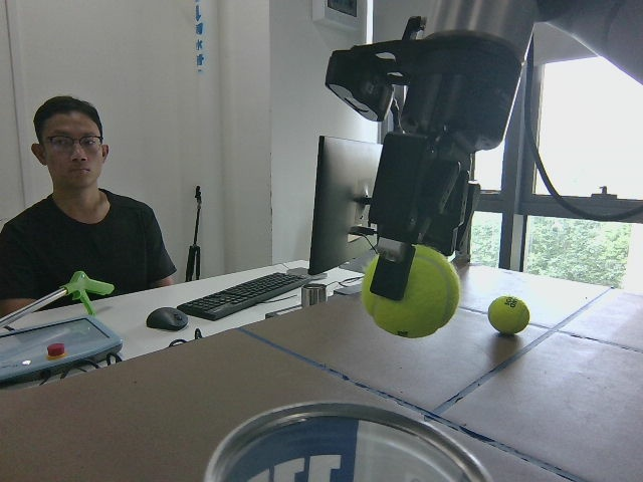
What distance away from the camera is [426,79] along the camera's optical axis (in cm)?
30.8

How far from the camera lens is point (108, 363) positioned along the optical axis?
899 millimetres

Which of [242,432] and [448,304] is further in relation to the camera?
[242,432]

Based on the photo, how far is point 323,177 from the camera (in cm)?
104.2

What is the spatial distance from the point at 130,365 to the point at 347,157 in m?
0.706

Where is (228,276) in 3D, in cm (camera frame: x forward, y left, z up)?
(161.5, 32.2, -11.7)

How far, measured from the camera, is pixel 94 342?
3.104ft

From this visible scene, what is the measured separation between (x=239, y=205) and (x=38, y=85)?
3.678ft

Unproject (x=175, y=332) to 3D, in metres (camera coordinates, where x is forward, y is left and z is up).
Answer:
(1.081, 0.339, -0.209)

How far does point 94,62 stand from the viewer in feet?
7.815

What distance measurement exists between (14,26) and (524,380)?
99.80 inches

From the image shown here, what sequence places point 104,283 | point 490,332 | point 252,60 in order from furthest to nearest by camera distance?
point 252,60, point 104,283, point 490,332

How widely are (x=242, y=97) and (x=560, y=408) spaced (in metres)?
2.275

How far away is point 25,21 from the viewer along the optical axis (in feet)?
7.041

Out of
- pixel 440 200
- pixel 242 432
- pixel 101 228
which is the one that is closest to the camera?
pixel 440 200

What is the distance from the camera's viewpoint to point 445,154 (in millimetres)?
303

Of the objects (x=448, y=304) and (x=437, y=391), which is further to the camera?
(x=437, y=391)

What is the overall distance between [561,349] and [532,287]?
390mm

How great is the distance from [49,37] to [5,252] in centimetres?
147.5

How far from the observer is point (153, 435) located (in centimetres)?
50.5

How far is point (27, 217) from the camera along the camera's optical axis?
4.293ft

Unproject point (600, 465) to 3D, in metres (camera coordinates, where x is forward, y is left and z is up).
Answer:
(0.458, -0.275, -0.220)

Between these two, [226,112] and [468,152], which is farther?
[226,112]
